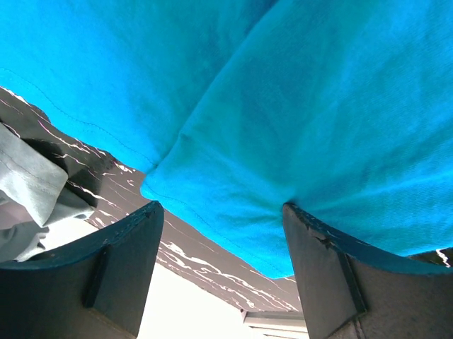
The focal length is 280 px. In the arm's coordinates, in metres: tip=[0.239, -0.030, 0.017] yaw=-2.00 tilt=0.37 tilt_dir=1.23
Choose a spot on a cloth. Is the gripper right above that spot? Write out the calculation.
Cloth: at (250, 106)
Where the gripper would land: (229, 195)
Gap right in the picture ≈ 0.005 m
Gap up in the picture ≈ 0.058 m
Picture right, in the arm's axes = (cos(yaw), sin(yaw)) = (cos(-2.00), sin(-2.00)) = (-0.416, -0.909)
Picture up, in the arm's axes = (-sin(yaw), cos(yaw)) = (0.909, -0.416)
Move = gap right × picture right + gap up × picture up = 0.005 × (-0.416, -0.909) + 0.058 × (0.909, -0.416) = (0.051, -0.029) m
New position = tip + move = (0.239, -0.030) + (0.051, -0.029) = (0.290, -0.059) m
Distance to move = √(0.051² + (-0.029)²) = 0.059 m
Lined up (within 0.02 m)? 0.059 ≥ 0.02, so no
